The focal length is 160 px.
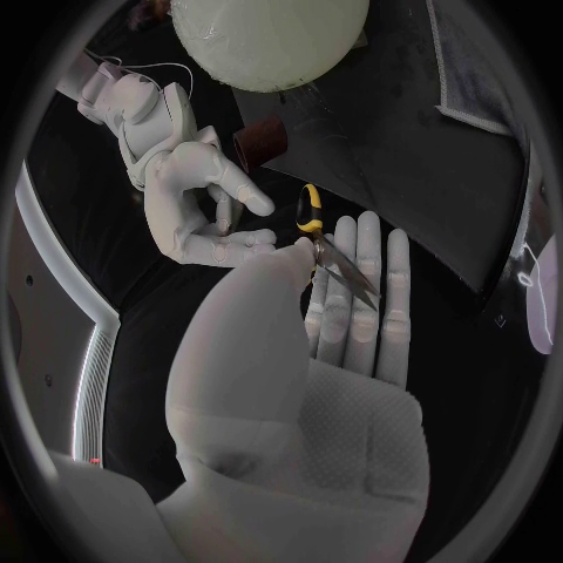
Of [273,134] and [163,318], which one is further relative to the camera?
[163,318]

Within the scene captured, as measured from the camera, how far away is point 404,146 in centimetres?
11.2

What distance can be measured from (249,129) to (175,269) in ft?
3.32

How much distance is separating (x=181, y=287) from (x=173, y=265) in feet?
1.03

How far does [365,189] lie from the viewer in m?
0.20

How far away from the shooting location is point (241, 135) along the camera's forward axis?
0.907 ft

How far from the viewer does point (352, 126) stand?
0.16 m

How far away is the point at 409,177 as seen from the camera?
0.12 metres

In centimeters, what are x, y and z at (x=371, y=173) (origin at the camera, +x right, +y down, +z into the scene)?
(11.6, -11.5, 17.2)

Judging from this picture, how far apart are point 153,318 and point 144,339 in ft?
0.40

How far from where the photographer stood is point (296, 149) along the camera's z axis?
31.1cm

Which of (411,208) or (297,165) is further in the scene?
(297,165)

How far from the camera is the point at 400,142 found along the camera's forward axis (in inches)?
4.46

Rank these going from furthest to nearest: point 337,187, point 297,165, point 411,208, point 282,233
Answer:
point 282,233 > point 297,165 > point 337,187 > point 411,208

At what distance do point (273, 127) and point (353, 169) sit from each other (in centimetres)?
21.1

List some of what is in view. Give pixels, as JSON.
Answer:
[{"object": "scissors", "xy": [340, 265]}]

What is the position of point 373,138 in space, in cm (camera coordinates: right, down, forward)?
(10.7, -13.6, 14.1)

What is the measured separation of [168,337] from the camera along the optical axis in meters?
0.67
